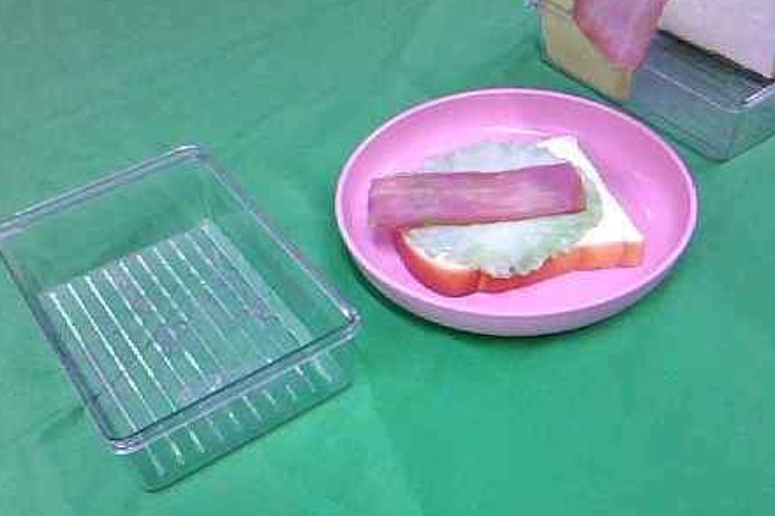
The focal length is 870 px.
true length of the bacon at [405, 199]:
126 millimetres
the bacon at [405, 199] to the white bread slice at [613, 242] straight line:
122 millimetres
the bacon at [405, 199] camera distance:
506 millimetres
